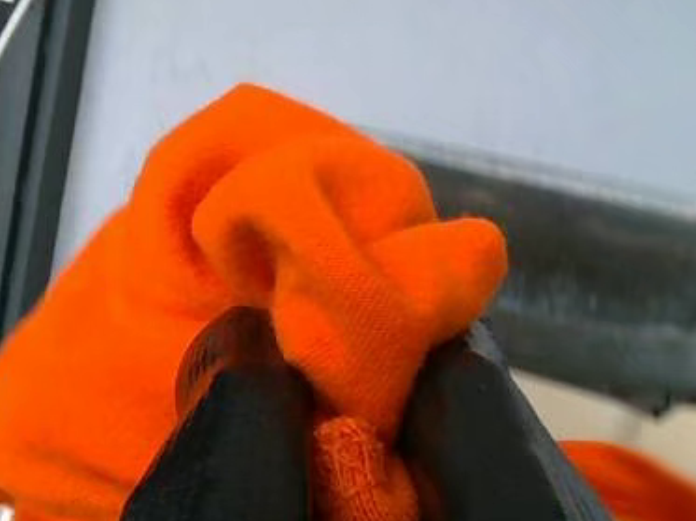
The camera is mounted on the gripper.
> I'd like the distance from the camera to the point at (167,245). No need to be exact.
0.09 m from the camera.
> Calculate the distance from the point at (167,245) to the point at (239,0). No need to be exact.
~0.85 m
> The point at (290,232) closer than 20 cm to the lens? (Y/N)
Y
